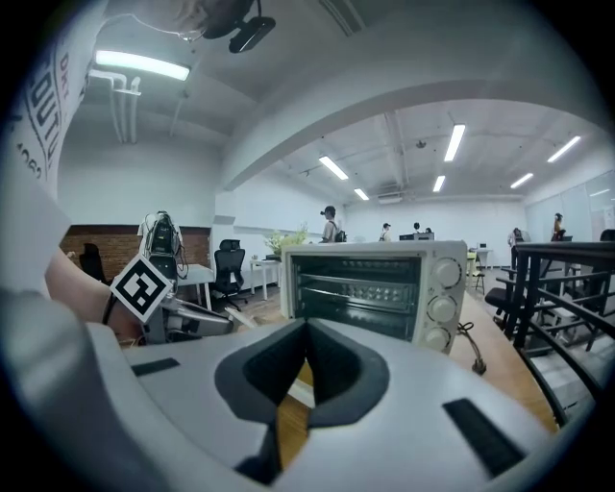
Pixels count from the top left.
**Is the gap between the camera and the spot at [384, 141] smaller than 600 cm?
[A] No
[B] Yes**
B

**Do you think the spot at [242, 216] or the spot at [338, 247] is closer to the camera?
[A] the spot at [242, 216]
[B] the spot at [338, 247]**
B

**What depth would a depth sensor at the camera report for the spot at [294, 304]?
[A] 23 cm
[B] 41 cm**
B

